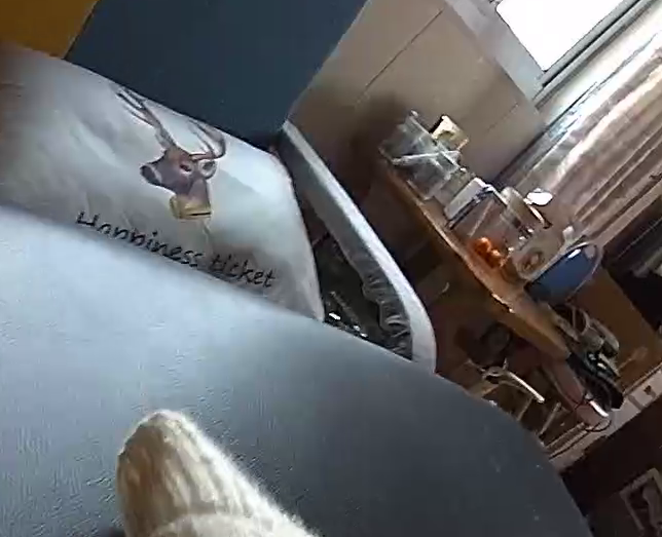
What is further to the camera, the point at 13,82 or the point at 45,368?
the point at 13,82

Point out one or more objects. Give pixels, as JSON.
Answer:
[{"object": "wooden side table", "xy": [523, 308]}]

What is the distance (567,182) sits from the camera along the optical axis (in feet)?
5.27

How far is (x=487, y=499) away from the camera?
51.3cm

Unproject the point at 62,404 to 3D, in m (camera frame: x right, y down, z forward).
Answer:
(-0.115, 0.054, 0.248)

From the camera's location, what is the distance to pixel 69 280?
318 millimetres

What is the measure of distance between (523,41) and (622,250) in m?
1.10

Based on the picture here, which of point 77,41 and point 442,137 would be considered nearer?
point 77,41

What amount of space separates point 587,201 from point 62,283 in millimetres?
1582

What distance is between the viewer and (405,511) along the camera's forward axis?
0.39 metres

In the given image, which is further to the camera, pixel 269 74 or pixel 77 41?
pixel 269 74

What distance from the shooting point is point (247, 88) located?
3.108ft

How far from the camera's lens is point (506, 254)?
4.802ft

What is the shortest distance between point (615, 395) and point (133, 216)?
166.3 centimetres

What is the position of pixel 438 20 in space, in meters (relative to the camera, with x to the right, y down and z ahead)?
(0.256, -0.590, 1.381)

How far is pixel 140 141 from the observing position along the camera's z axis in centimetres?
70.9

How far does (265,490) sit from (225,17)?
0.75 meters

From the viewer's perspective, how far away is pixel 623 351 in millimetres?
2089
